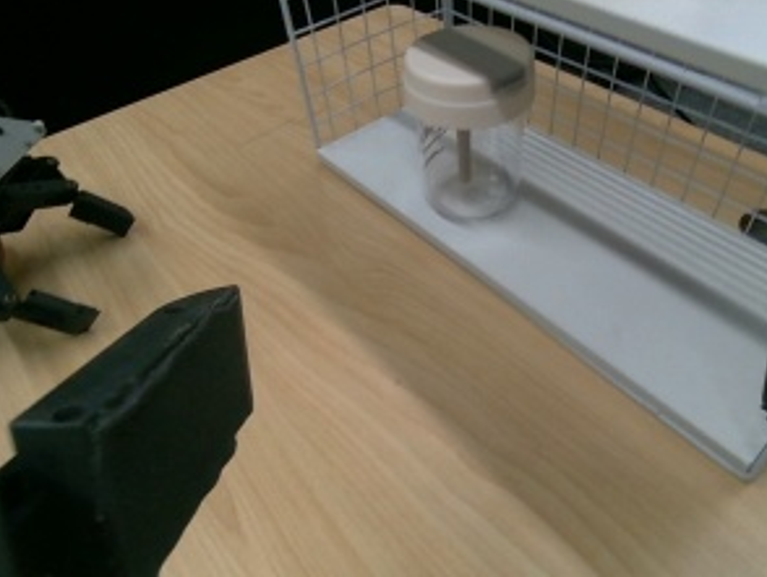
Q: How wide is the cream lid at [465, 61], for grasping purposes?
A: approx. 7.8 cm
